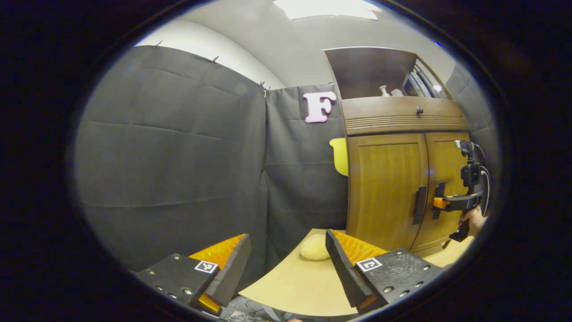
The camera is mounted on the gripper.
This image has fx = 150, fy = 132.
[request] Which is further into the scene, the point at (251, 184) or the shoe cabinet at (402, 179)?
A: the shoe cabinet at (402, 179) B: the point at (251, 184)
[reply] B
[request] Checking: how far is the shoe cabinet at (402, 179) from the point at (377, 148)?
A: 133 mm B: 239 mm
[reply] A
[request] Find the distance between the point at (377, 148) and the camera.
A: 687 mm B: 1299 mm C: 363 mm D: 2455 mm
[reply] C
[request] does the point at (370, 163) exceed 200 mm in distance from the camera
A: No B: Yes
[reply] B
